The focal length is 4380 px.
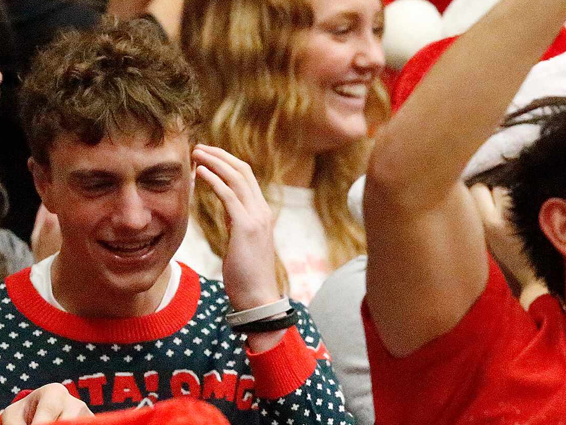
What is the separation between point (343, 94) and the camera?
29.7ft

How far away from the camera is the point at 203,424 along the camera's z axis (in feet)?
16.3

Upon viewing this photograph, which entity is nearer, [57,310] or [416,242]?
[416,242]

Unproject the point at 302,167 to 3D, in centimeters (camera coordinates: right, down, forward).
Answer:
(4, -9, 907)

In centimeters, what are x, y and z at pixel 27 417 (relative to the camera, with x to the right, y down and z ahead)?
(-35, 28, 600)

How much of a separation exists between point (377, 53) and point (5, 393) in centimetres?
246

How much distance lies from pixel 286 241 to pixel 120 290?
1.88m

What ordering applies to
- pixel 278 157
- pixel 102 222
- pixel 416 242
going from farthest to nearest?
pixel 278 157
pixel 102 222
pixel 416 242

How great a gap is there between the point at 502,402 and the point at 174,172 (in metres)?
1.21

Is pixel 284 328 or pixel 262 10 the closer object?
pixel 284 328

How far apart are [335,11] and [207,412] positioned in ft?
13.2

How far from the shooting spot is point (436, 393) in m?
6.03

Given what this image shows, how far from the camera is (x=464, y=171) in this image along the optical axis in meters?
6.76

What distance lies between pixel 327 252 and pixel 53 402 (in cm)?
301

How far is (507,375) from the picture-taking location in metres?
6.03

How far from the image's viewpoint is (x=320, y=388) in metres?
6.71

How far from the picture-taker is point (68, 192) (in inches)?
276

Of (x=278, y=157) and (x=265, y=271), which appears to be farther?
(x=278, y=157)

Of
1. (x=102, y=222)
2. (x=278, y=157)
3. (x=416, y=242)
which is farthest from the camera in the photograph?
(x=278, y=157)

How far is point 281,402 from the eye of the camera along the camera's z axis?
21.7ft

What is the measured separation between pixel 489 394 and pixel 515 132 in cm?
193

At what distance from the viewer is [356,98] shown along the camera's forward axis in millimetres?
9099

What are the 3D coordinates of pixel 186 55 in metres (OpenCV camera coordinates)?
(-0.20, -0.33, 9.16)
